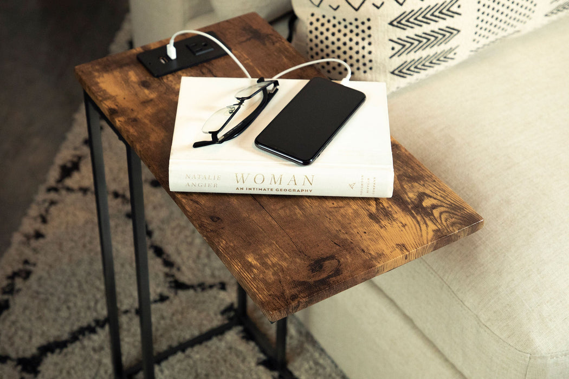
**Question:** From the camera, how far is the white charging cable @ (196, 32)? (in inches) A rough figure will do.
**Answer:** Around 41 in

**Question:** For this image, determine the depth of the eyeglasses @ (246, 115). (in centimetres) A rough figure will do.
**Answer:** Around 92 cm

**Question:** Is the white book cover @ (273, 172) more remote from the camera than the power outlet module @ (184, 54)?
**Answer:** No

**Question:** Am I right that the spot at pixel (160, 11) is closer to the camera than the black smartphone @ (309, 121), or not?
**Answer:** No

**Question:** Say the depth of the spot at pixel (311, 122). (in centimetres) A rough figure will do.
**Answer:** Around 91 cm

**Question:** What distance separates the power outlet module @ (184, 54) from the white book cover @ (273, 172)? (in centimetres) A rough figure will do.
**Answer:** Around 28 cm

